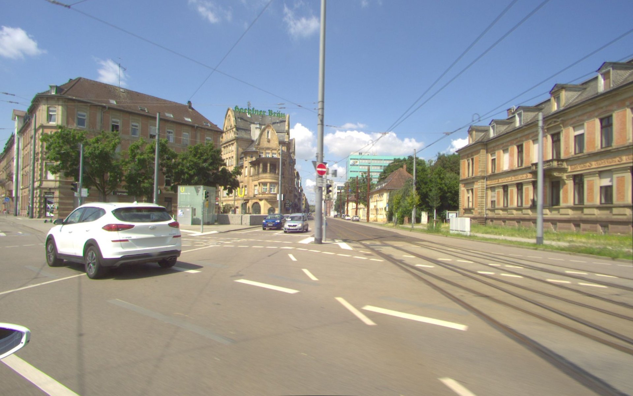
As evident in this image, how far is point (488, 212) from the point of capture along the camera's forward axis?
41626 mm

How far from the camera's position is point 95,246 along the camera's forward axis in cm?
716

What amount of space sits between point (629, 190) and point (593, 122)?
6344 mm

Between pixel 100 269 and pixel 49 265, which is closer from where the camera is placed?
pixel 100 269

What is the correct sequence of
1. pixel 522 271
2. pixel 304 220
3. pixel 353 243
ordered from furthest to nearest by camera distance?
pixel 304 220 > pixel 353 243 > pixel 522 271

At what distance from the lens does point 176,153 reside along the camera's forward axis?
44644 mm

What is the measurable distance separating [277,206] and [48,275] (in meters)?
59.3

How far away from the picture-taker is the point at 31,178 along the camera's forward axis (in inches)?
1940

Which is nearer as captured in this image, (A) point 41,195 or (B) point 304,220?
(B) point 304,220

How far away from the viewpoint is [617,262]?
42.4 feet

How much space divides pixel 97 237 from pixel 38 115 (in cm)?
4817

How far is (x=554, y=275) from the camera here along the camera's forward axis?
29.5 feet

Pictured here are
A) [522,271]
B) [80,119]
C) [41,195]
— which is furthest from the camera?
[80,119]

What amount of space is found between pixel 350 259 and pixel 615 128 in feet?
87.1

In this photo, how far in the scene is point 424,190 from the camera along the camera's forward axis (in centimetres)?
5567

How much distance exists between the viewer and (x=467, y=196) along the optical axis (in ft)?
152

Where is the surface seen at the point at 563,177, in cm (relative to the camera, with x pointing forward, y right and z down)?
(2905, 2216, -234)

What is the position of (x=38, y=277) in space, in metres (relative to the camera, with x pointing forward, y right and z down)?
(6.88, -5.93, 1.49)

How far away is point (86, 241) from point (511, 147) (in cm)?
4135

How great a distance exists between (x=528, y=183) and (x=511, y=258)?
26.6 meters

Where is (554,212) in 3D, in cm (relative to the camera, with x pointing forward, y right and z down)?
(3063, 2248, 72)

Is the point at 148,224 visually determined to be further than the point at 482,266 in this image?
No

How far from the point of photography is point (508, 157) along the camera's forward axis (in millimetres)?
38047
